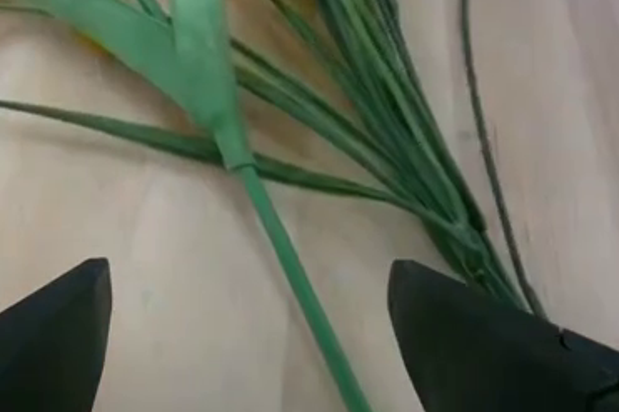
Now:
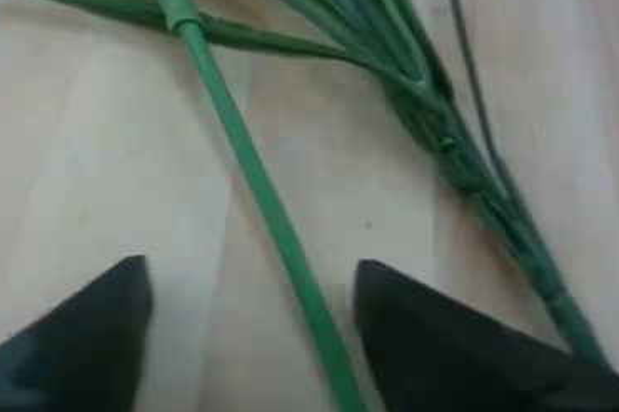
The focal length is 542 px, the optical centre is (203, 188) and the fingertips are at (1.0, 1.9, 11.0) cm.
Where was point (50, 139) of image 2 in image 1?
[122, 269]
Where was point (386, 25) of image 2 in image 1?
[423, 165]
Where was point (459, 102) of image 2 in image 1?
[490, 232]
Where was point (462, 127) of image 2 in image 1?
[494, 258]
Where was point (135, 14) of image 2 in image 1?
[190, 153]
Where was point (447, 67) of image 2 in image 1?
[478, 200]
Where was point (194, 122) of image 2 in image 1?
[248, 255]
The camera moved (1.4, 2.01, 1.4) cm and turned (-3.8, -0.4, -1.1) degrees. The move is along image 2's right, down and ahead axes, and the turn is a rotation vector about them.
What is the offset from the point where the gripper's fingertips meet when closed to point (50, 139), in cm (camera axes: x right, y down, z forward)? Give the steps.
Match in image 1: (122, 269)
Lens distortion: small
With the camera's turn undone = (122, 269) rotated by (3.8, 0.4, 1.1) degrees = (125, 231)
Disparity in y = 231 - 139 = 92 px
Pixels from centre = 231 - 188 = 43 px
Depth = (focal length · move down - pixels from centre · move ahead) / disparity = (542 · 2.01 - 43 · 1.4) / 92 = (1089.42 - 60.2) / 92 = 1029.22 / 92 = 11.2 cm
Right of the camera = (x - centre x) · depth / focal length = (50 - 203) · 11.2 / 542 = -3.2 cm
Down from the camera = (y - centre y) · depth / focal length = (139 - 188) · 11.2 / 542 = -1.0 cm
Offset = (right, down, depth) - fingertips = (-3.2, -1.0, 11.2) - (1.0, 1.9, 11.0) = (-4.2, -2.9, 0.2) cm
Between the fingers? no
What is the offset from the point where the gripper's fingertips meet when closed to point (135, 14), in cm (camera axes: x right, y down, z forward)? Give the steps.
Match in image 1: (190, 153)
Lens distortion: small
With the camera's turn undone = (190, 153) rotated by (3.8, 0.4, 1.1) degrees = (195, 116)
Disparity in y = 116 - 14 = 102 px
Pixels from centre = 116 - 188 = -72 px
Depth = (focal length · move down - pixels from centre · move ahead) / disparity = (542 · 2.01 - (-72) · 1.4) / 102 = (1089.42 - (-100.8)) / 102 = 1190.22 / 102 = 11.7 cm
Right of the camera = (x - centre x) · depth / focal length = (135 - 203) · 11.7 / 542 = -1.5 cm
Down from the camera = (y - centre y) · depth / focal length = (14 - 188) · 11.7 / 542 = -3.8 cm
Offset = (right, down, depth) - fingertips = (-1.5, -3.8, 11.7) - (1.0, 1.9, 11.0) = (-2.5, -5.7, 0.7) cm
Between the fingers? no
